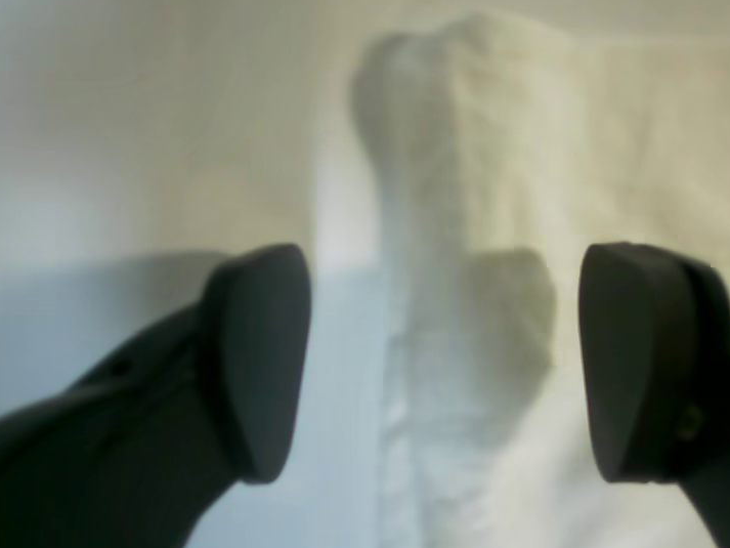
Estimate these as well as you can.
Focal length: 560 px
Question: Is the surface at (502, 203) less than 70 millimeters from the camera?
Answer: Nope.

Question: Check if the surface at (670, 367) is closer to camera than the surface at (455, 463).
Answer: Yep.

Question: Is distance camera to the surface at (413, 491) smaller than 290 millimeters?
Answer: Yep.

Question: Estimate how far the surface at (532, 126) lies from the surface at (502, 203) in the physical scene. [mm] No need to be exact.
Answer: The distance of the surface at (502, 203) from the surface at (532, 126) is about 20 millimeters.

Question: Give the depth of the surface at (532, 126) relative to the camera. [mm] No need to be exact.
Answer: Relative to the camera, the surface at (532, 126) sits at a depth of 131 millimeters.

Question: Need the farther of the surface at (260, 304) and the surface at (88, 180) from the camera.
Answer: Ranking the surface at (260, 304) and the surface at (88, 180) by depth, the farther comes out as the surface at (88, 180).

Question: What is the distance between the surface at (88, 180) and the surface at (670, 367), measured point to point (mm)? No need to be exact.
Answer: Going straight from the surface at (88, 180) to the surface at (670, 367) covers 123 millimeters.

